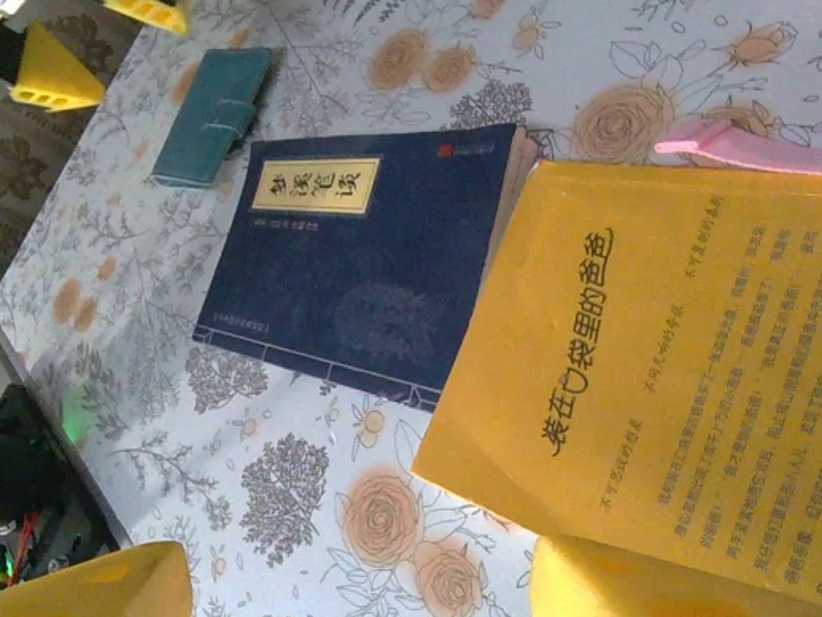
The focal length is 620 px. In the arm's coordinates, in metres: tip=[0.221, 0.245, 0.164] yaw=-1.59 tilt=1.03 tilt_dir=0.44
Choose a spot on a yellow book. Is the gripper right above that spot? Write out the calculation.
Yellow book: pixel (682, 380)
Going straight down, the gripper lands at: (612, 592)
Offset right in the picture ~ 0.034 m
Offset up in the picture ~ 0.062 m
Picture right, in the arm's axes = (cos(yaw), sin(yaw)) = (cos(-1.59), sin(-1.59)) = (-0.019, -1.000)
Picture up, in the arm's axes = (-sin(yaw), cos(yaw)) = (1.000, -0.019)
Move = offset right * picture right + offset up * picture up = 0.034 * (-0.019, -1.000) + 0.062 * (1.000, -0.019) = (0.061, -0.035) m
Goal = tip + move = (0.221, 0.245) + (0.061, -0.035) = (0.282, 0.210) m
Length of the move = sqrt(0.061**2 + (-0.035)**2) = 0.070 m
Lined up (within 0.02 m)? 0.070 >= 0.02, so no
